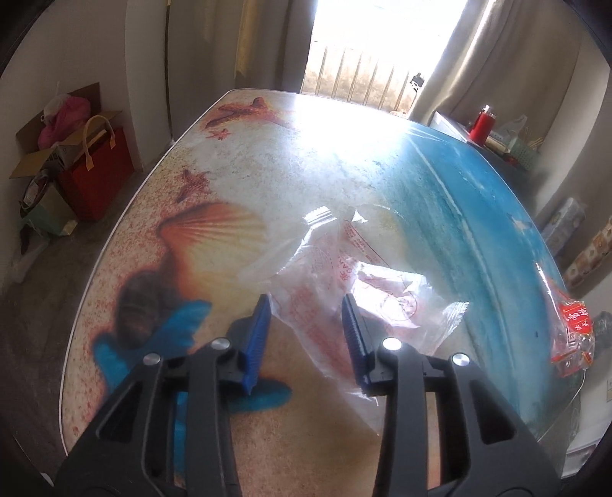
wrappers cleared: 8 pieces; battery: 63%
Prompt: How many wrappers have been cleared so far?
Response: 8 pieces

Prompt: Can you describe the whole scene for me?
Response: A gripper with two blue-tipped fingers is over a table printed with a beach picture, including shells, starfish and blue water. A crumpled clear plastic bag with red print lies near the middle, and a red and clear packet sits near the right edge. Behind the table are curtains beside a bright opening, with a red bag and a cardboard box on the floor to the left.

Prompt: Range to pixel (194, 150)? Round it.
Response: 23 cm

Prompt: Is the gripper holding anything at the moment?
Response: No, it doesn't appear to be holding anything.

